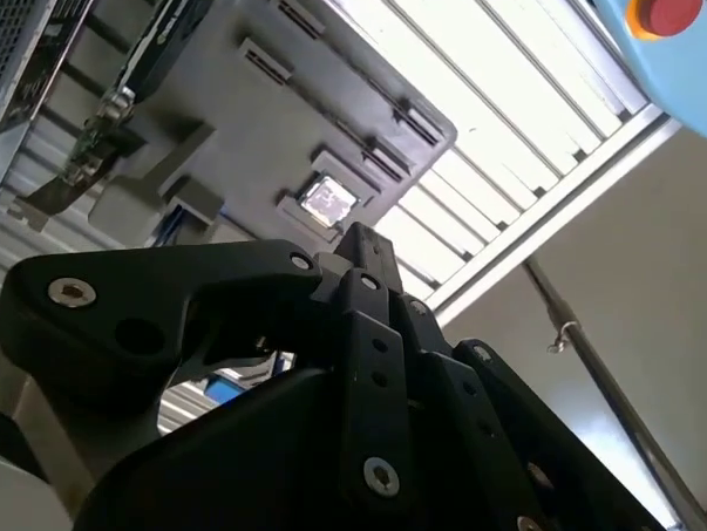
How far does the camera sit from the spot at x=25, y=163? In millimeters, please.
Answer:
Approx. 360 mm
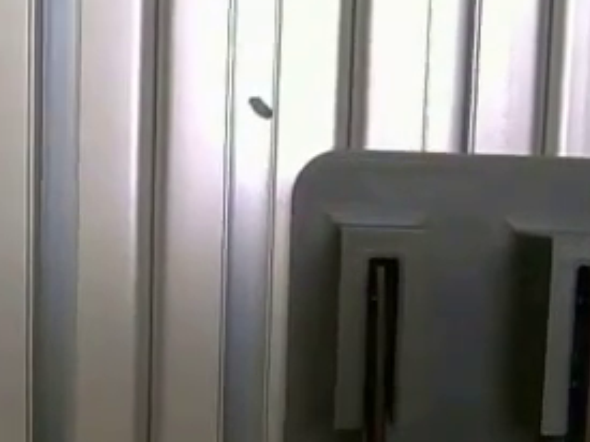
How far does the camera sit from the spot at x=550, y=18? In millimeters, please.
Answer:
Approx. 172 mm
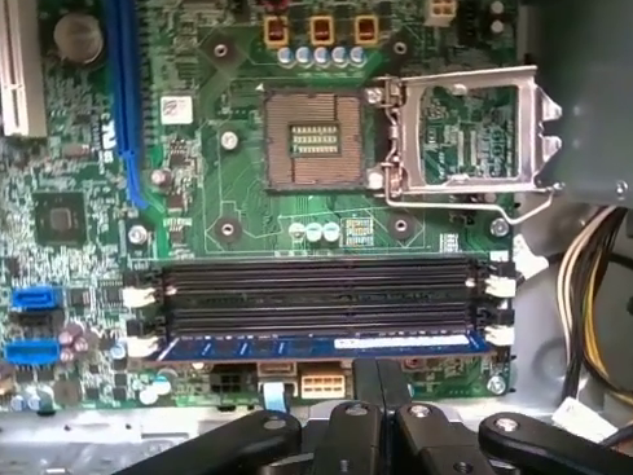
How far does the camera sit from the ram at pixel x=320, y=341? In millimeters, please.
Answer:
Approx. 210 mm
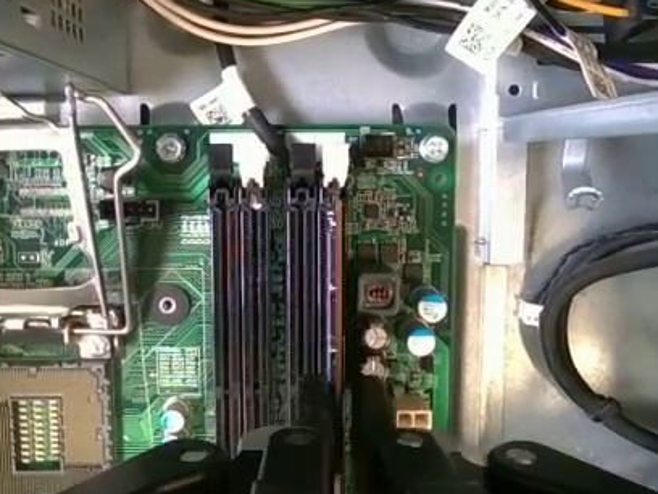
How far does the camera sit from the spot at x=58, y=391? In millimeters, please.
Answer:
Approx. 175 mm
